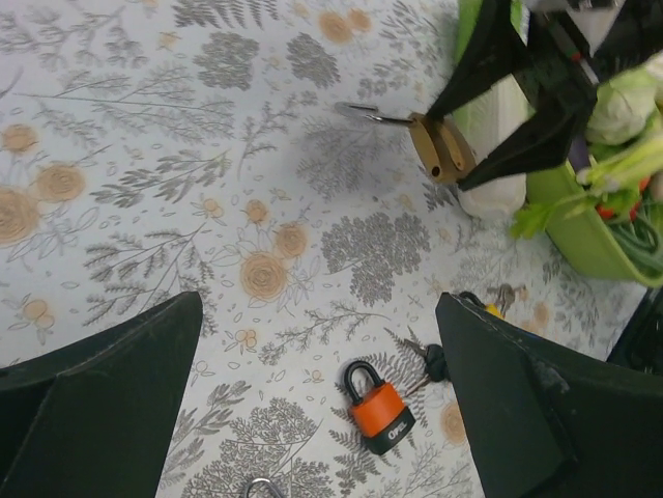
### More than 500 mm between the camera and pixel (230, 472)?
No.

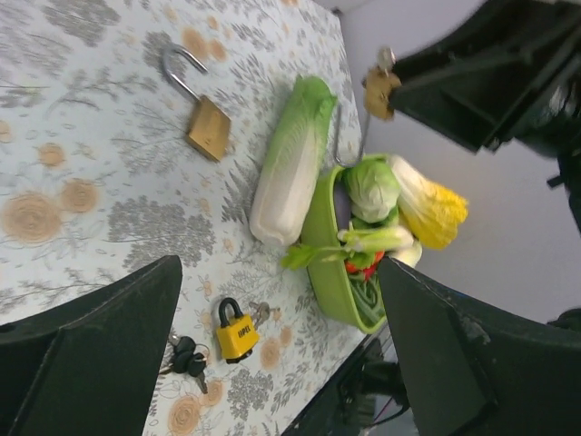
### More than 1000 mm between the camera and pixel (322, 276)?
No.

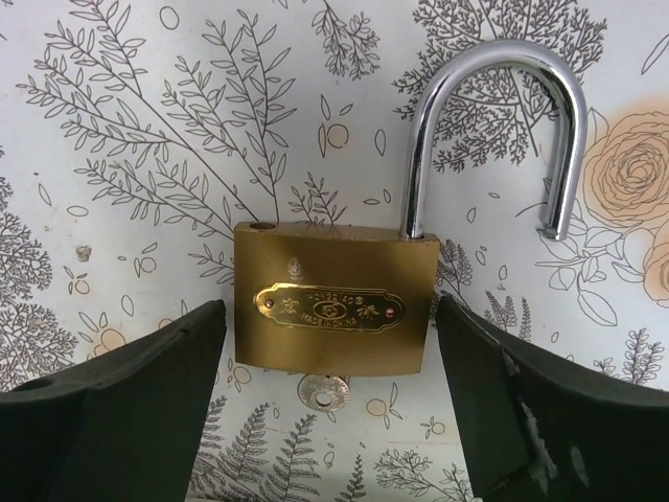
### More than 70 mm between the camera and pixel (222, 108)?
Yes.

